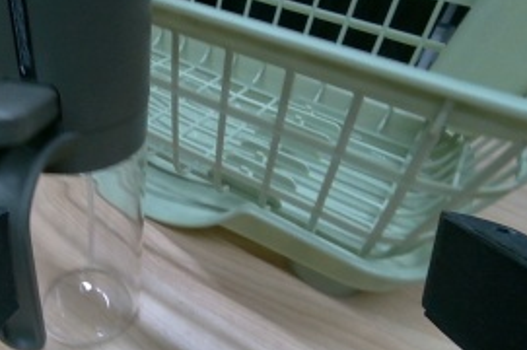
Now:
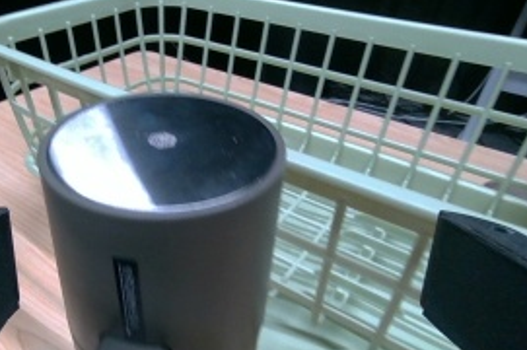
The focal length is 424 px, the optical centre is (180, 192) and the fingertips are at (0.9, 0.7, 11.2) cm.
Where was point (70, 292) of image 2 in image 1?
out of view
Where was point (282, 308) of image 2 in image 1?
[197, 190]
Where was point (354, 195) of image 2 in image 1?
[239, 37]
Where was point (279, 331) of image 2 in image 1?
[190, 206]
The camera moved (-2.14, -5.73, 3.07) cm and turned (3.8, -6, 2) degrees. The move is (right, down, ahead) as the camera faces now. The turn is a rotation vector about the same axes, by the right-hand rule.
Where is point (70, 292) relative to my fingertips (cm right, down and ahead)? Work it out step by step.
Same point in image 1: out of view, so can't triangulate
Estimated depth ≈ 10.1 cm
Right of the camera = (x − centre x) × depth / focal length = (70 − 180) × 10.1 / 424 = -2.6 cm
Down from the camera = (y − centre y) × depth / focal length = (292 − 192) × 10.1 / 424 = 2.4 cm
Offset = (right, down, depth) − fingertips = (-2.6, 2.4, 10.1) − (0.9, 0.7, 11.2) = (-3.5, 1.7, -1.1) cm
Between the fingers? maybe
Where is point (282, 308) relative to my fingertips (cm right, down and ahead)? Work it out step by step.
Same point in image 1: (197, 190)
Lens distortion: small
Without the rotation = (197, 190) rotated by (-3.8, 6, -2) degrees = (242, 217)
Shift in y = 217 − 308 = -91 px
Pixels from centre = 217 − 192 = 25 px
Depth = (focal length × move down − pixels from centre × move ahead) / shift = (424 × (-5.73) − 25 × 3.07) / (-91) = (-2429.52 − 76.75) / (-91) = -2506.27 / (-91) = 27.5 cm
Right of the camera = (x − centre x) × depth / focal length = (282 − 180) × 27.5 / 424 = 6.6 cm
Down from the camera = (y − centre y) × depth / focal length = (308 − 192) × 27.5 / 424 = 7.5 cm
Offset = (right, down, depth) − fingertips = (6.6, 7.5, 27.5) − (0.9, 0.7, 11.2) = (5.7, 6.8, 16.3) cm
Between the fingers? no
